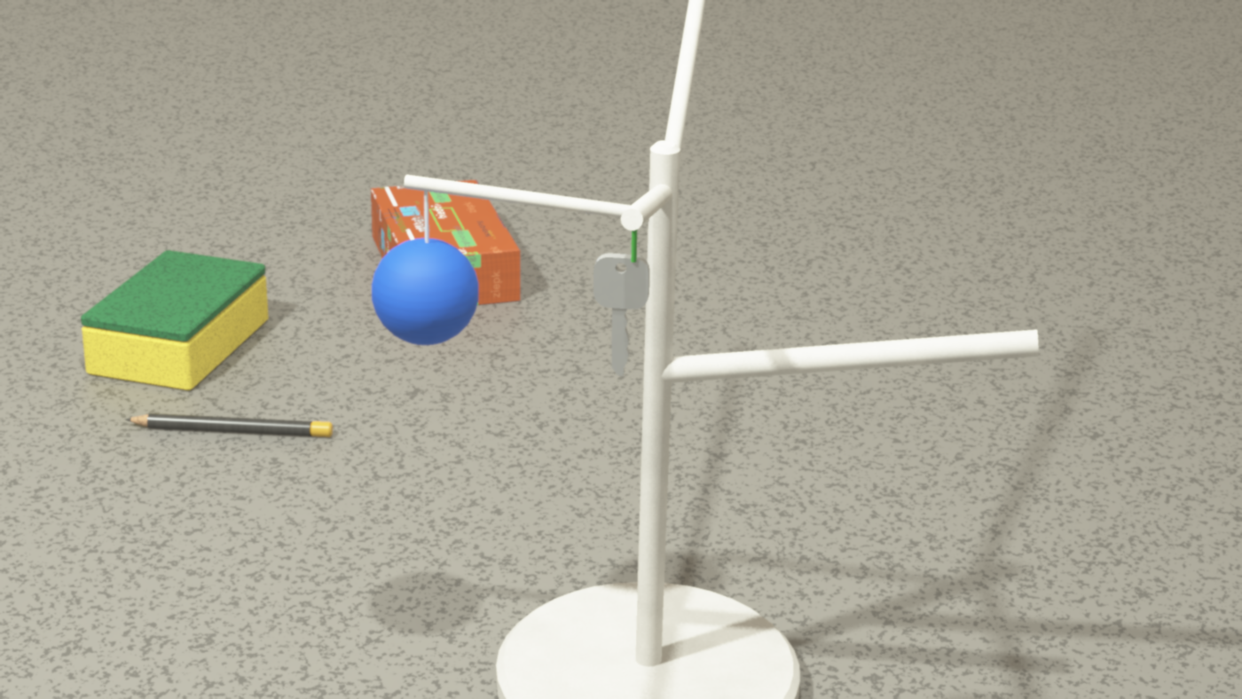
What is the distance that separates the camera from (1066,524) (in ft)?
3.367

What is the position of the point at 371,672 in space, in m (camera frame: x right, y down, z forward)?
(-0.108, 0.140, 0.899)

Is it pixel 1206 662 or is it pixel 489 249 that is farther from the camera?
pixel 489 249

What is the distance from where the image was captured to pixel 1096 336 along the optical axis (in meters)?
1.225

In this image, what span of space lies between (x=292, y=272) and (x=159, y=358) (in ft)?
0.554

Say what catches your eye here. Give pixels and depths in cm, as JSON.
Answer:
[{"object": "key", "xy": [620, 297], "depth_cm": 72.2}, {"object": "sponge", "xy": [175, 319], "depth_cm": 113.3}]

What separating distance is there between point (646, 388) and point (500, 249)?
422 millimetres

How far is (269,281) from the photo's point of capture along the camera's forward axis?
127.0 cm

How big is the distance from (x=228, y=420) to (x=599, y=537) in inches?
8.64

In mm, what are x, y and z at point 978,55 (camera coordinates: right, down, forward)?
(296, -243, 1714)

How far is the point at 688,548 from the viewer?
39.28 inches

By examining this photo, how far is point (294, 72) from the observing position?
1.635 metres

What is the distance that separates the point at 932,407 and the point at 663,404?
0.345m

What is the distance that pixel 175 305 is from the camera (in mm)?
1150

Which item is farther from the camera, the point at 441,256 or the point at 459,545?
the point at 459,545

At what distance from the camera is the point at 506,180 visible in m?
1.433

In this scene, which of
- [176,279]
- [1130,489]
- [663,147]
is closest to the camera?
[663,147]

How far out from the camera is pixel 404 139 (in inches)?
59.14
